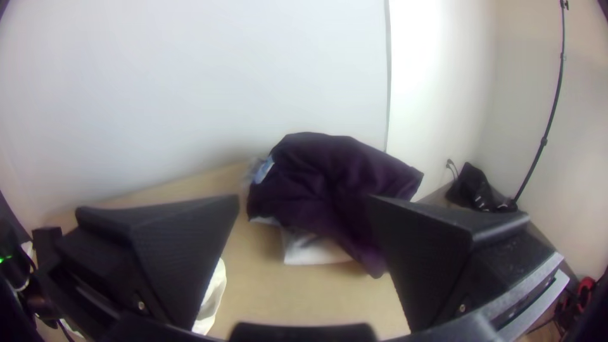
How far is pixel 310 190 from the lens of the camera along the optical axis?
0.999ft

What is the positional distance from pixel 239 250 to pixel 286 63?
0.493m

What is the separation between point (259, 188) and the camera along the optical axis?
0.342 meters

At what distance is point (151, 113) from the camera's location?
513mm

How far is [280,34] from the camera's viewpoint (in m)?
0.543

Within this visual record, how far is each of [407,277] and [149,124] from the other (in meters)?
0.688

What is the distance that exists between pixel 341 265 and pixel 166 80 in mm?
598

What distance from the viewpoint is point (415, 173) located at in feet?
0.965

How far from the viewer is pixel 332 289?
0.257 metres

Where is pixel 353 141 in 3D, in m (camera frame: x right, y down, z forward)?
(0.080, -0.006, 0.349)

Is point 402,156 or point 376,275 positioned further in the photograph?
point 402,156

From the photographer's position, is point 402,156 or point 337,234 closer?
point 337,234

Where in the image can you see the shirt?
(214, 298)

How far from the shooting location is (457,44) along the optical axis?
2.462ft

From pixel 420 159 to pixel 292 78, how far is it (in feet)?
2.682

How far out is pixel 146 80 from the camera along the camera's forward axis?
1.528 ft

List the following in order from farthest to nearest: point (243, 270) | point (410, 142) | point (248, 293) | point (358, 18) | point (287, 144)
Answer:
point (410, 142) > point (358, 18) > point (287, 144) > point (243, 270) > point (248, 293)

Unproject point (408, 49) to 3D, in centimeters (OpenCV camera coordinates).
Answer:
(38.8, -36.1, 69.0)
